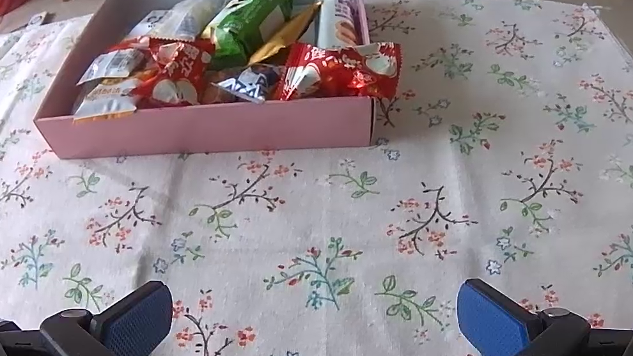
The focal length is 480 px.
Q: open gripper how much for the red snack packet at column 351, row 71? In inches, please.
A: Approximately 1.2 in.
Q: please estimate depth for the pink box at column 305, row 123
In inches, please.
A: Approximately 12.4 in.
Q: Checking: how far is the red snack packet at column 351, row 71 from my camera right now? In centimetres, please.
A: Approximately 29.2 cm.
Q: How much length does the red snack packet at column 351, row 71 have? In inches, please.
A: Approximately 2.9 in.
